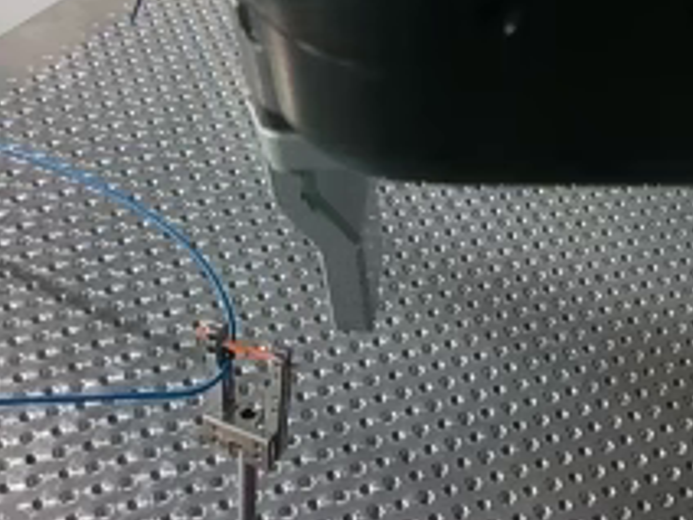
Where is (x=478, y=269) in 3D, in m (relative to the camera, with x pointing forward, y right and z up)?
(0.669, 0.089, -0.007)

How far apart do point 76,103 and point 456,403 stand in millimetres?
385

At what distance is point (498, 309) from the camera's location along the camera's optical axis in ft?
2.103

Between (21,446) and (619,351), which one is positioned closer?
(21,446)

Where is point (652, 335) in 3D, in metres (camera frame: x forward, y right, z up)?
(0.632, 0.200, -0.050)

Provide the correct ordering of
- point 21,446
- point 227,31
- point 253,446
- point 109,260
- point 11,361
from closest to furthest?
point 253,446 < point 21,446 < point 11,361 < point 109,260 < point 227,31

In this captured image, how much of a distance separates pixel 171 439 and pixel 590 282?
0.294 metres

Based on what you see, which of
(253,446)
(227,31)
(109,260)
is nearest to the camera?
(253,446)

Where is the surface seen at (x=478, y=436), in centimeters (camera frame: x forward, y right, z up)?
(56.3, 7.5, -10.1)

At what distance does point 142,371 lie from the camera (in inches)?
23.15

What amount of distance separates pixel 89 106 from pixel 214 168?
117 mm

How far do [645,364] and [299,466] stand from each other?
0.229 meters

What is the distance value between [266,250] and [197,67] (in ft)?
0.747

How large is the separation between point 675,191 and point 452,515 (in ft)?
1.159

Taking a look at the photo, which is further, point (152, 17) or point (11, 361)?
point (152, 17)

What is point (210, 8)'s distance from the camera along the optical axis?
35.42 inches

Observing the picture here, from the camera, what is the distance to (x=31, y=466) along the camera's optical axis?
53.7 cm

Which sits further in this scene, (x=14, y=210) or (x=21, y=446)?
(x=14, y=210)

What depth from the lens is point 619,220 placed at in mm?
716

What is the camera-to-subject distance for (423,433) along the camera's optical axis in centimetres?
56.4

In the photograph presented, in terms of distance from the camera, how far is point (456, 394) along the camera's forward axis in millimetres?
586

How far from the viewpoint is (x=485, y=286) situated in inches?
25.84

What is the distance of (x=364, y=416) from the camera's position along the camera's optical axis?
0.570m
